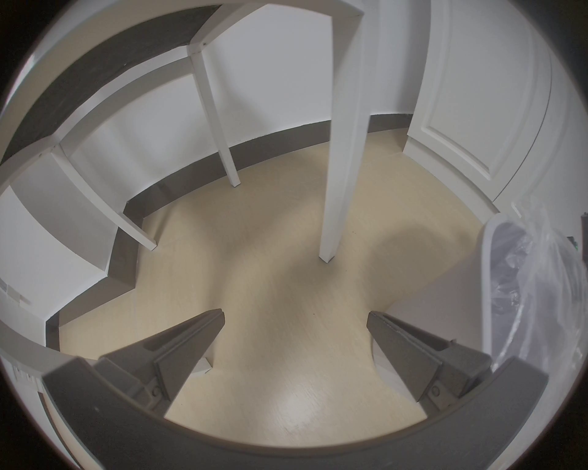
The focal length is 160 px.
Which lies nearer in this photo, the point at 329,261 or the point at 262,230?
the point at 329,261

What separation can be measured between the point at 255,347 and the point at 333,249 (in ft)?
0.752

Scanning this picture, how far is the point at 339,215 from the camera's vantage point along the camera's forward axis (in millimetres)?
201

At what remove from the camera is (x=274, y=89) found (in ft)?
1.328

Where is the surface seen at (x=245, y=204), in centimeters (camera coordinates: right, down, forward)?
(-13.4, -8.8, 43.1)

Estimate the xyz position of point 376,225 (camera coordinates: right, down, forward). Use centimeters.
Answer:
(20.4, -2.6, 36.4)

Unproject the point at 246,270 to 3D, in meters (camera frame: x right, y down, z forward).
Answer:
(-0.101, 0.076, 0.329)

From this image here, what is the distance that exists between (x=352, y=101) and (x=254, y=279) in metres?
0.320

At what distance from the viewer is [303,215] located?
1.295 feet

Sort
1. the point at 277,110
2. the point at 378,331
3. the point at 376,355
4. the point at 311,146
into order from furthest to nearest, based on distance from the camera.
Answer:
1. the point at 311,146
2. the point at 277,110
3. the point at 376,355
4. the point at 378,331

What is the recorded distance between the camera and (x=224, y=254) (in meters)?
0.353

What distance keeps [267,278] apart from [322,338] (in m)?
0.157

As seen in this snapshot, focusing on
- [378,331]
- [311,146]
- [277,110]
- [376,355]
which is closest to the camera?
[378,331]

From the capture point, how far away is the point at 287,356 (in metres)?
0.237

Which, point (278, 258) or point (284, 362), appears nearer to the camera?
point (284, 362)

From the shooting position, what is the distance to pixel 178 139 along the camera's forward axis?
0.357m

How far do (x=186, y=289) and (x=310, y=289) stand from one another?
280 mm

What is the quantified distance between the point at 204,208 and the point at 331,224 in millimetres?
397

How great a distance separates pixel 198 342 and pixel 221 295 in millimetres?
269

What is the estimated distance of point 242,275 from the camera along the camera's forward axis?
1.060ft

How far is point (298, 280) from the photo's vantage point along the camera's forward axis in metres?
0.311

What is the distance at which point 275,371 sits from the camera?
223mm
